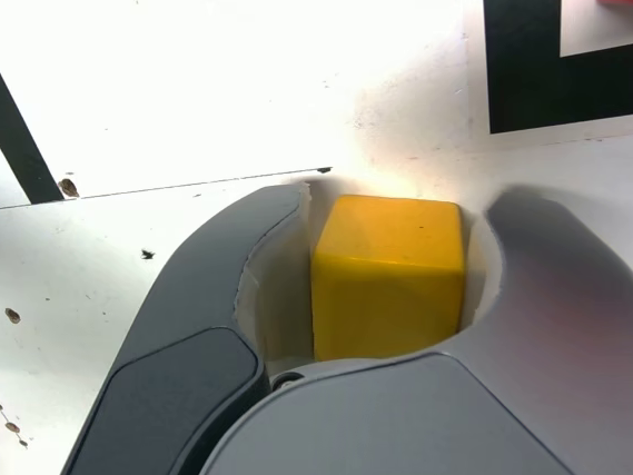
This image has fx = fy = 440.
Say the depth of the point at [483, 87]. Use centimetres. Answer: About 12.3 cm
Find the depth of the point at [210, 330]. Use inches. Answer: About 3.0 in
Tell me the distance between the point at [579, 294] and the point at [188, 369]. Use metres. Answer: About 0.066 m
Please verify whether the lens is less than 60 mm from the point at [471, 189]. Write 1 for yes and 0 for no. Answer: 0
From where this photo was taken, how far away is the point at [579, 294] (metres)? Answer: About 0.073 m
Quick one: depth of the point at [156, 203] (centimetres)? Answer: About 17.1 cm
